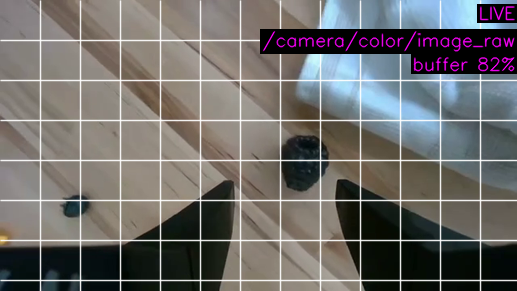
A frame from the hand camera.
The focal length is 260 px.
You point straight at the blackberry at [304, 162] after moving 0.7 cm to the right and 0.9 cm up.
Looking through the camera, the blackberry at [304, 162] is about 11.4 cm away.
